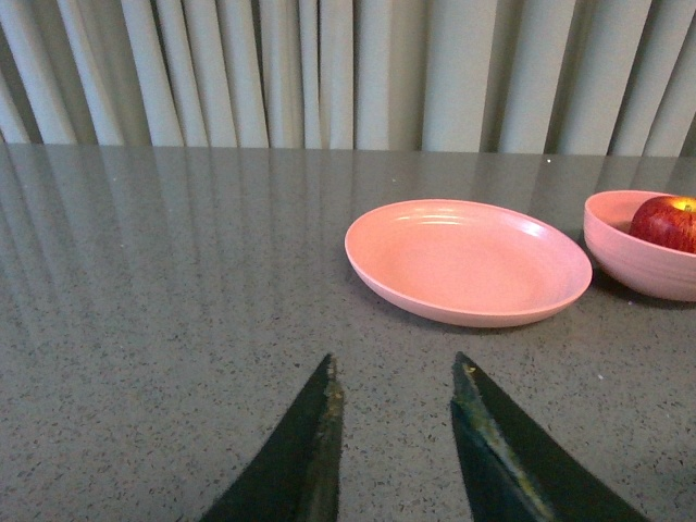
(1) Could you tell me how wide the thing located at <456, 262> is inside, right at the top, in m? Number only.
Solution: 0.19
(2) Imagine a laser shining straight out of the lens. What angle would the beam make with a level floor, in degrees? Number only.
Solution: 29
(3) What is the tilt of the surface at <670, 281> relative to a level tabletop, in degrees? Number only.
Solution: 65
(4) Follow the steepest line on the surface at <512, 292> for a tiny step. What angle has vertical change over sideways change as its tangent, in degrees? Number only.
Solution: 2
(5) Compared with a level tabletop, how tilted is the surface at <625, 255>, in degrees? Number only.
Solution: 73
